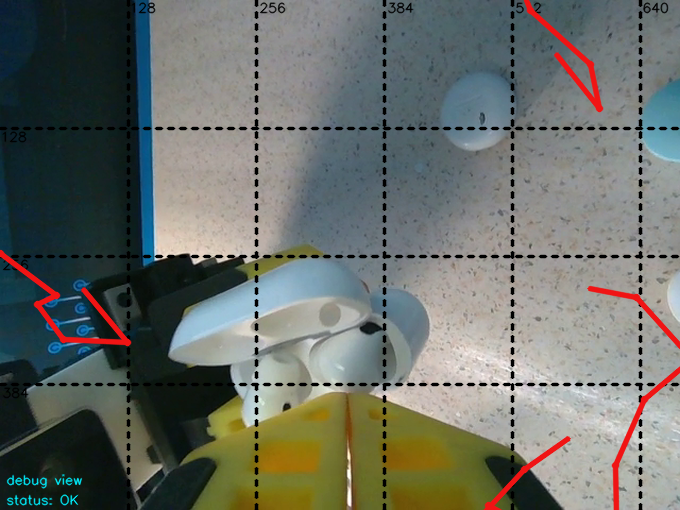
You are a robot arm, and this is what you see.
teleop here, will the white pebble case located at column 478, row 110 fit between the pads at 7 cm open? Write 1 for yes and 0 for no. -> 1
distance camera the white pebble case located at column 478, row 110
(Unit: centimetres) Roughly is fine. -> Roughly 26 cm.
